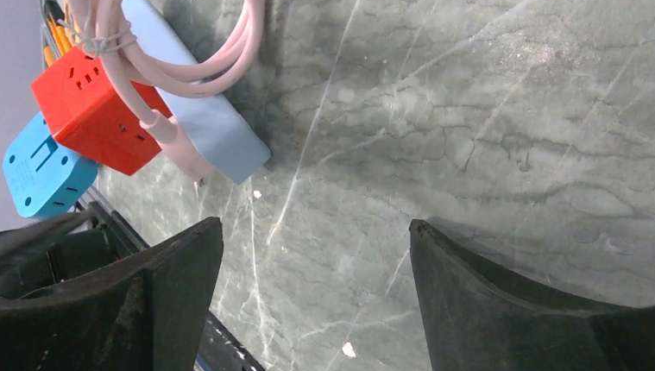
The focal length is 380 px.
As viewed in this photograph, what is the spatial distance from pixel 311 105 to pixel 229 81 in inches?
1.74

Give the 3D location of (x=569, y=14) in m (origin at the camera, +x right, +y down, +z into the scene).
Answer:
(0.069, -0.048, 0.104)

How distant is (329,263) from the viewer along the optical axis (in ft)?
0.660

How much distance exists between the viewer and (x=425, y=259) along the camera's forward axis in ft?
0.403

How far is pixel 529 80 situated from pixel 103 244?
51.9 cm

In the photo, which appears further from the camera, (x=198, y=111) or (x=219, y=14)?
(x=219, y=14)

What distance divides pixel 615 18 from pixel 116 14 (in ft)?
0.554

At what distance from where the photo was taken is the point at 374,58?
155mm

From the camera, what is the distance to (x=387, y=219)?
0.166 metres

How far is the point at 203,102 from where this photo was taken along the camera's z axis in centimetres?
19.0

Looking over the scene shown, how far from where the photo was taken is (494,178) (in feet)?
0.422

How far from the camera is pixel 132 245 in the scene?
456 mm

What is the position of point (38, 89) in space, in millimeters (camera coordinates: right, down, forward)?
(-173, -58, 222)

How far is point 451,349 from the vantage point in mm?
97

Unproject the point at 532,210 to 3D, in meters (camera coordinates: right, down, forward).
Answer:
(0.067, 0.008, 0.122)

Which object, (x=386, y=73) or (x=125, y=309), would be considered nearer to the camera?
(x=125, y=309)

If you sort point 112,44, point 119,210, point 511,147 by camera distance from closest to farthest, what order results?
1. point 511,147
2. point 112,44
3. point 119,210

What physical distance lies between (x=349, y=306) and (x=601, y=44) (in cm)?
15.3

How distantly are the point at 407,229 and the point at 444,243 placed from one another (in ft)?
0.155

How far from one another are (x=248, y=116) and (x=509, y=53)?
15.5cm

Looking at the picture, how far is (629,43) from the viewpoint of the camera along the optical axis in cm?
9.6

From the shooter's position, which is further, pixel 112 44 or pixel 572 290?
pixel 112 44

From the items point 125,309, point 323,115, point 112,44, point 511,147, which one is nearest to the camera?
point 125,309
